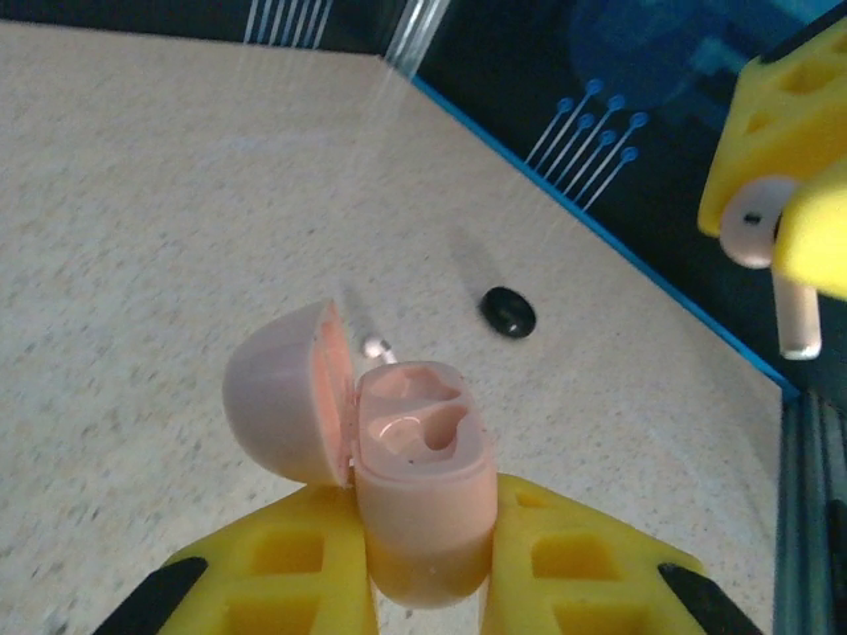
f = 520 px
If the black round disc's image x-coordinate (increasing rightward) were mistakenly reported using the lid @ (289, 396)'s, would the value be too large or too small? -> Too small.
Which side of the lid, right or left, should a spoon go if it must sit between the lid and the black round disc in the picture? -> Right.
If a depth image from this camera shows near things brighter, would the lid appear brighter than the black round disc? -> Yes.
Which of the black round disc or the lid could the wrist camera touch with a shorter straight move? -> The lid.
